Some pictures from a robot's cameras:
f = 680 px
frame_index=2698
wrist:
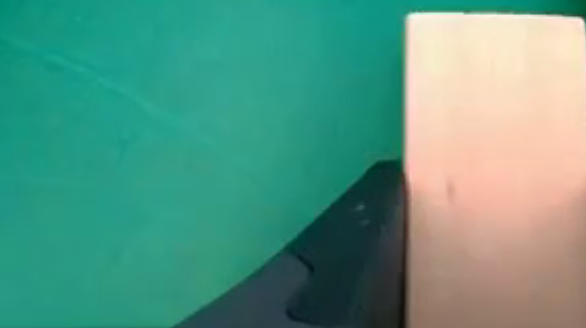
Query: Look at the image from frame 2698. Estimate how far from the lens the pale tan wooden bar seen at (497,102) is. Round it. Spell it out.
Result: Nine centimetres.
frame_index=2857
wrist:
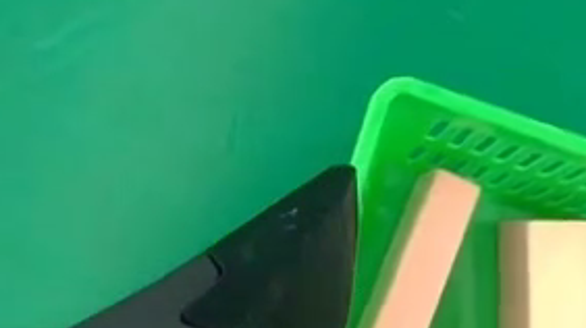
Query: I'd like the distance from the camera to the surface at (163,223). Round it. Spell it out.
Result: Twenty-one centimetres.
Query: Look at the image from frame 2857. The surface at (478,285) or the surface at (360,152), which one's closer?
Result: The surface at (360,152).
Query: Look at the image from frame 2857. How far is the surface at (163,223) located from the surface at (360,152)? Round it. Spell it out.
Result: Eight centimetres.
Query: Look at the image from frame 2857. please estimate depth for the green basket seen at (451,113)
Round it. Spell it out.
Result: Sixteen centimetres.
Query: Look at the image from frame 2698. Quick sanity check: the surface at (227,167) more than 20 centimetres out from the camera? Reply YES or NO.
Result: NO.
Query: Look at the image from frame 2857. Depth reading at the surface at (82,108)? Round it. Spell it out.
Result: Twenty-one centimetres.
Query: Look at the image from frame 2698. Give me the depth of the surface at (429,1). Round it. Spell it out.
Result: Eleven centimetres.
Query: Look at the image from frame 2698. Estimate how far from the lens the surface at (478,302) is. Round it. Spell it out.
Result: Nine centimetres.
